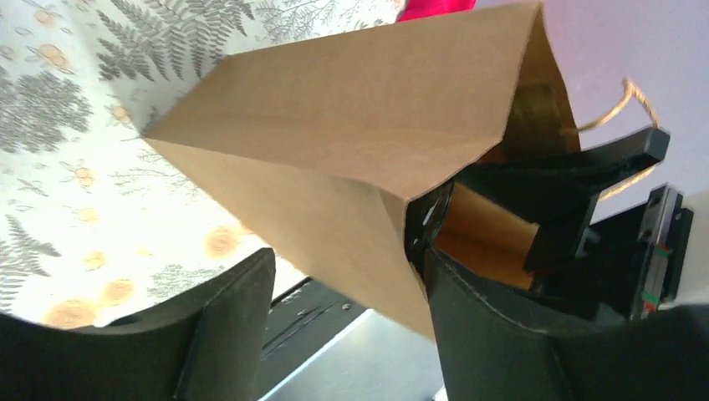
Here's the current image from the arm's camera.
How far does the camera sit from the surface at (461, 161)?
(A) 6.5 cm
(B) 13.2 cm
(C) 9.2 cm
(D) 18.9 cm
Answer: B
Estimate the camera's range to the surface at (27, 260).
(A) 29.5 cm
(B) 14.0 cm
(C) 20.3 cm
Answer: A
please estimate depth for the surface at (284, 315)
(A) 8.1 cm
(B) 48.9 cm
(C) 26.8 cm
(D) 14.7 cm
Answer: B
Tell me the distance from the viewpoint to the surface at (192, 63).
(A) 34.2 cm
(B) 20.6 cm
(C) 94.3 cm
(D) 56.8 cm
Answer: A
Checking: how far is the surface at (61, 269) from my camera right now?
(A) 50.4 cm
(B) 81.6 cm
(C) 31.1 cm
Answer: C
Estimate the camera's range to the surface at (459, 198).
(A) 34.2 cm
(B) 51.1 cm
(C) 22.9 cm
(D) 76.3 cm
Answer: A
